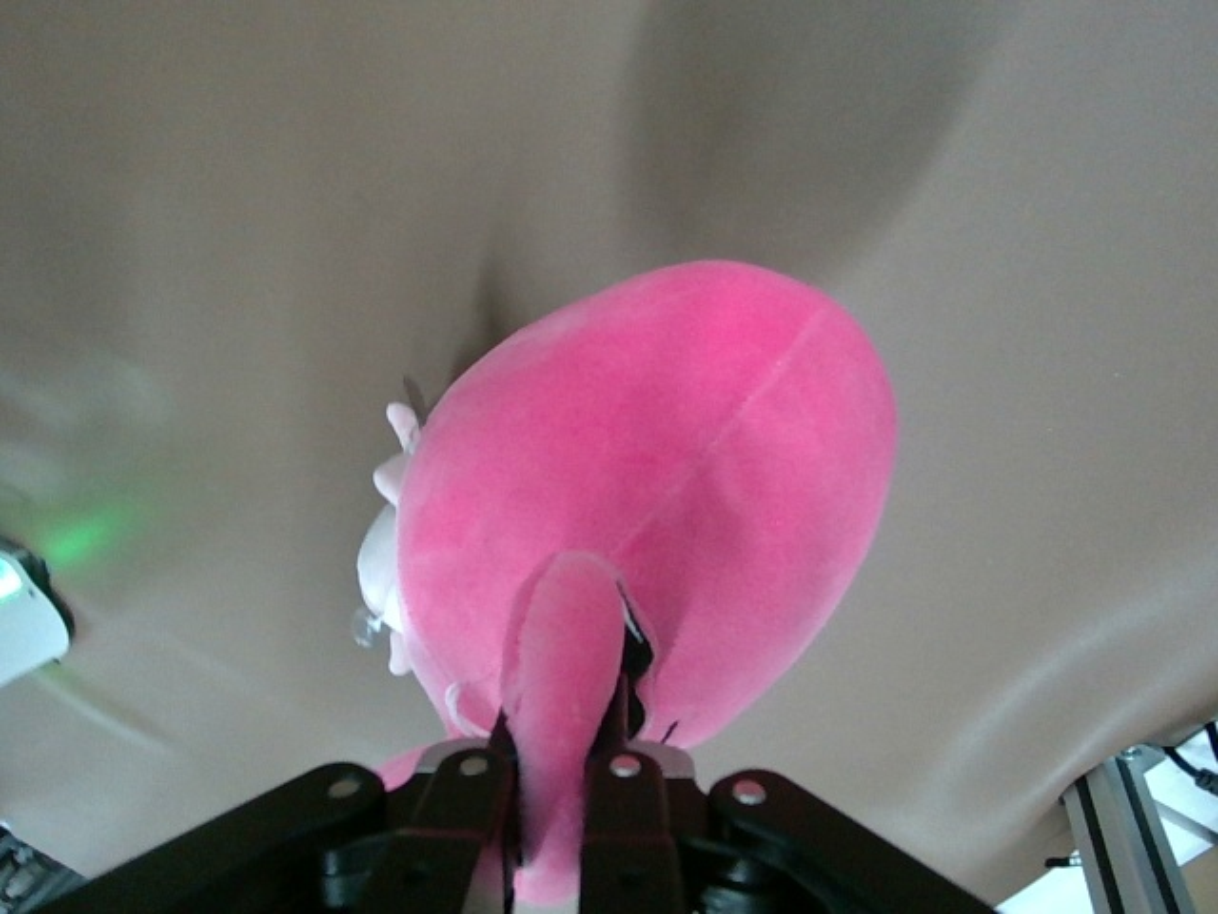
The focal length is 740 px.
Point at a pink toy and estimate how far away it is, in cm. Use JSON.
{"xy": [674, 446], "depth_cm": 18.2}
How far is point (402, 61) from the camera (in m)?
0.427
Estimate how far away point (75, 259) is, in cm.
58.2
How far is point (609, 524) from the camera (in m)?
0.172
